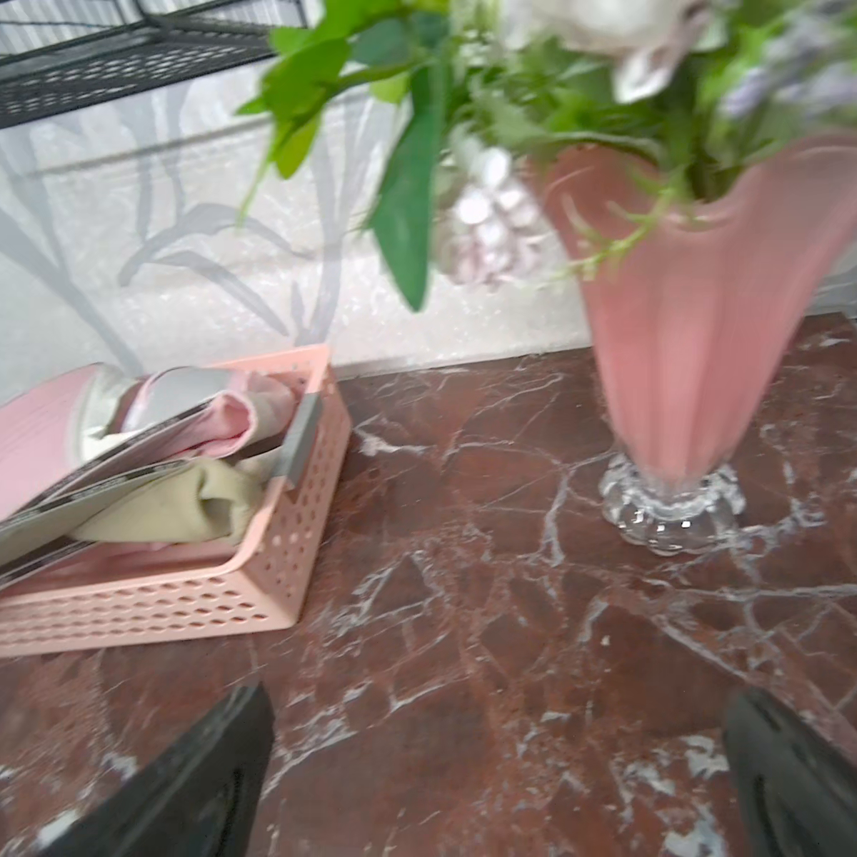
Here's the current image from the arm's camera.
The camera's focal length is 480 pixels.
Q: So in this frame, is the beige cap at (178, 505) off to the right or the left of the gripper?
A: left
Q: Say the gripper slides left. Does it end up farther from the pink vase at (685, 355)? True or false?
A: true
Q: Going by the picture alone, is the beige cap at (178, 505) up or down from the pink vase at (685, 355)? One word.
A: down
